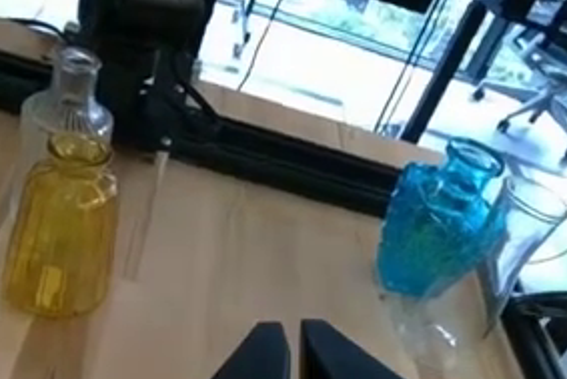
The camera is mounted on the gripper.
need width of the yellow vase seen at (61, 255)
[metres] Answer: 0.056 metres
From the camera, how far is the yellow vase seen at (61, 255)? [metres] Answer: 0.377 metres
